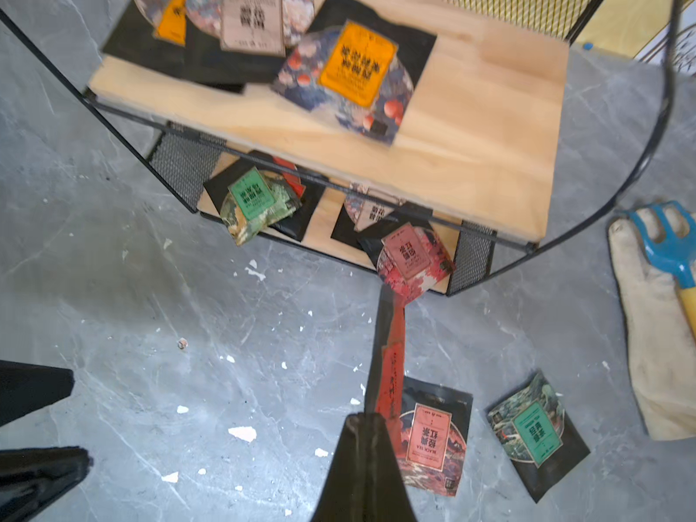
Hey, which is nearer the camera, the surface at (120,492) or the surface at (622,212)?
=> The surface at (120,492)
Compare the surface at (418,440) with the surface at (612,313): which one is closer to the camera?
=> The surface at (418,440)
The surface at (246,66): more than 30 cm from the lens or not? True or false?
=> False
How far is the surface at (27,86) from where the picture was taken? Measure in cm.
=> About 37.0 cm
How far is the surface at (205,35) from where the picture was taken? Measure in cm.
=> About 18.5 cm
